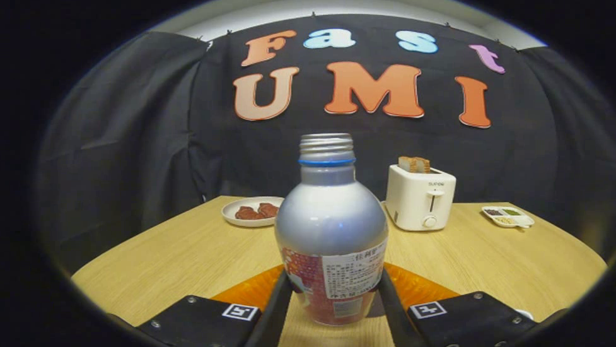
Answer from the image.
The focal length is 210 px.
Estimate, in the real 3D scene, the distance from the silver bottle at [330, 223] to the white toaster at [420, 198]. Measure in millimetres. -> 405 mm
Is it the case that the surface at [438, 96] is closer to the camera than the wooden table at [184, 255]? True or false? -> false
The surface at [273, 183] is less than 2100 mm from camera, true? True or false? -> true
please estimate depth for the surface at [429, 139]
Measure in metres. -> 0.715 m
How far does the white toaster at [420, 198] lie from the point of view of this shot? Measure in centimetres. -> 41.5 cm
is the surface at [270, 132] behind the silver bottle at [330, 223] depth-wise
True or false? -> true
